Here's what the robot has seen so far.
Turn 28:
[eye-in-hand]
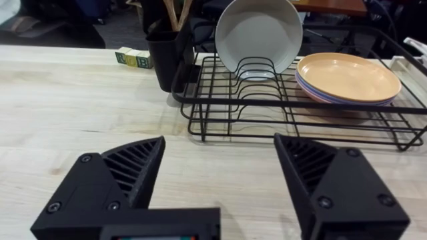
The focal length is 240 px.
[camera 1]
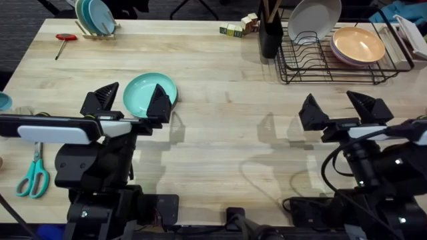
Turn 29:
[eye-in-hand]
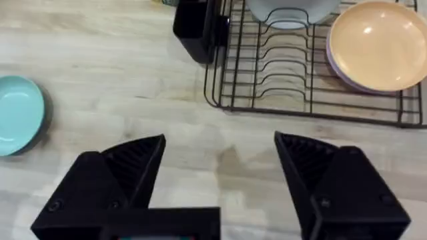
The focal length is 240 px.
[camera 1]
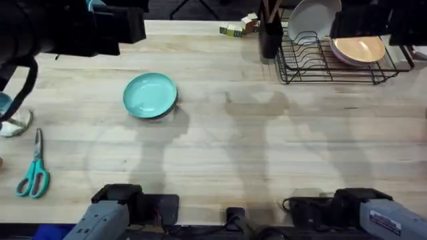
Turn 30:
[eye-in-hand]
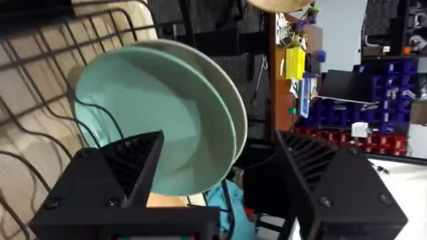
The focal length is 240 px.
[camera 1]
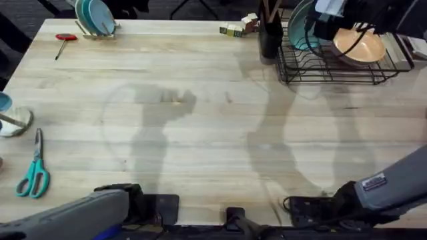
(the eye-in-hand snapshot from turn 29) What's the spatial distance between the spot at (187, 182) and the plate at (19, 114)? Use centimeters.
The 3D distance between the spot at (187, 182) and the plate at (19, 114) comes to 40.0 cm.
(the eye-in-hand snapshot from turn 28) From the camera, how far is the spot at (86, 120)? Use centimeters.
Along the camera's viewing axis, the spot at (86, 120) is 43.7 cm out.
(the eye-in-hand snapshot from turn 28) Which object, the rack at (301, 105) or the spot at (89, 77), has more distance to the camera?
Of the rack at (301, 105) and the spot at (89, 77), the more remote from the camera is the spot at (89, 77).
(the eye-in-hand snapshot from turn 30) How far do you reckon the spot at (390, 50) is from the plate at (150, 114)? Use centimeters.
The 3D distance between the spot at (390, 50) and the plate at (150, 114) comes to 347.0 cm.
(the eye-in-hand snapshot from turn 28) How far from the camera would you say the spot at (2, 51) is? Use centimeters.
The spot at (2, 51) is at a depth of 65.2 cm.
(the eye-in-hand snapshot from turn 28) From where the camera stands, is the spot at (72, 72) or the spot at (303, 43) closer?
For the spot at (72, 72) versus the spot at (303, 43), closer to the camera is the spot at (72, 72).
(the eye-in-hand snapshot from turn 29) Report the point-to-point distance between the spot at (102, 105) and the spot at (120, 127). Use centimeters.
The distance of the spot at (102, 105) from the spot at (120, 127) is about 6.5 cm.
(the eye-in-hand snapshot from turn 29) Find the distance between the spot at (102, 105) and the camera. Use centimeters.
The estimated depth of the spot at (102, 105) from the camera is 52.2 cm.
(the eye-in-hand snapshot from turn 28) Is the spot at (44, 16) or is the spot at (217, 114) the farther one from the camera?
Given the spot at (44, 16) and the spot at (217, 114), the farther one from the lens is the spot at (44, 16).
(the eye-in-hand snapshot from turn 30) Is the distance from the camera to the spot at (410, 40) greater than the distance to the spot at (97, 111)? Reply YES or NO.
YES
